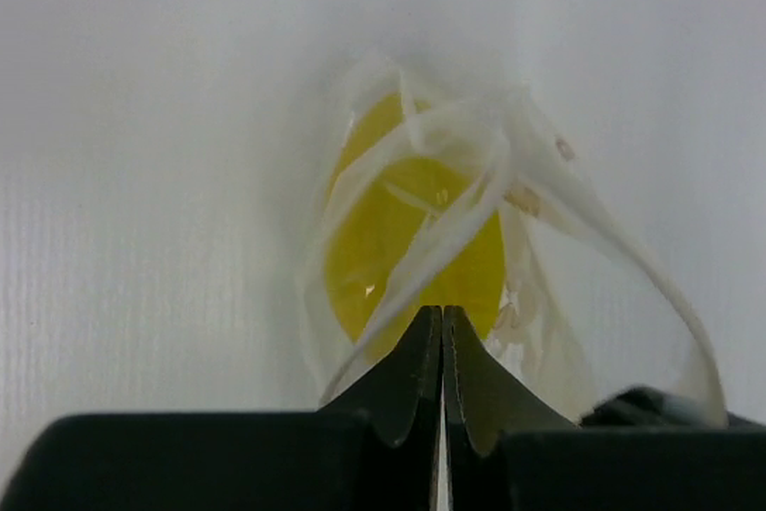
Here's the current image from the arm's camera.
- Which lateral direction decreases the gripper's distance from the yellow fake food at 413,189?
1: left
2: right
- 1
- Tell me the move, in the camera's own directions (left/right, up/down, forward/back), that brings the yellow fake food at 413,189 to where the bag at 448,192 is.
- 13 millimeters right, 1 millimeter down, 0 millimeters back.
